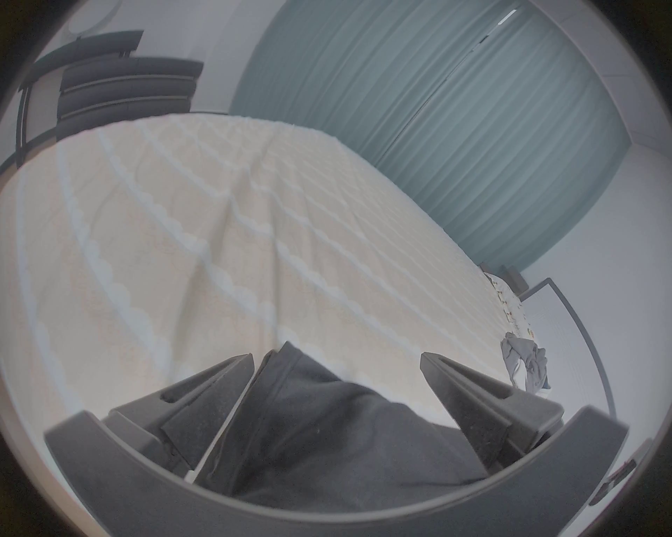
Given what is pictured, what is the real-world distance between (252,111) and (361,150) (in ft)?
3.80

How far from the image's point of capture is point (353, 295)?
22.2 centimetres

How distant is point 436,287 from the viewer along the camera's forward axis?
392 mm

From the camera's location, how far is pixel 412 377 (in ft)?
0.62

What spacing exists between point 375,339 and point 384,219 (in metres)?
0.35

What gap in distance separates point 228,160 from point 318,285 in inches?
9.73

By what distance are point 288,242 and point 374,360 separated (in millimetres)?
164

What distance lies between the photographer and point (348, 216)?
347 mm

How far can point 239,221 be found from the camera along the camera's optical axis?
18.4 cm

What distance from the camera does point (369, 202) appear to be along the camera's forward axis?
48.2cm

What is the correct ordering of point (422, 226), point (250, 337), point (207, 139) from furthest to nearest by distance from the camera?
point (422, 226) → point (207, 139) → point (250, 337)

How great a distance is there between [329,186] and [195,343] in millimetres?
386

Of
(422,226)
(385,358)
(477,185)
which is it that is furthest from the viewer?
(477,185)

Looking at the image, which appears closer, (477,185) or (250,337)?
(250,337)

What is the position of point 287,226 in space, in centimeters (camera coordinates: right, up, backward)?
(-6.1, 5.5, -22.8)

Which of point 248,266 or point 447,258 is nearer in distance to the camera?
point 248,266

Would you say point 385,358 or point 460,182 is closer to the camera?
point 385,358

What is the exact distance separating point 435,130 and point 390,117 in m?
0.35

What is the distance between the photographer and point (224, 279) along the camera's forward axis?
14.0cm

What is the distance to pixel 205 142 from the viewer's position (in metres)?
0.23

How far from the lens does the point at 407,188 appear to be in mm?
1344

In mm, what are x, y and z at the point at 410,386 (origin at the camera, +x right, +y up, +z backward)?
(89, -138, -181)

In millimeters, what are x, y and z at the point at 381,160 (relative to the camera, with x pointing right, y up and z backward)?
(370, 861, -1292)
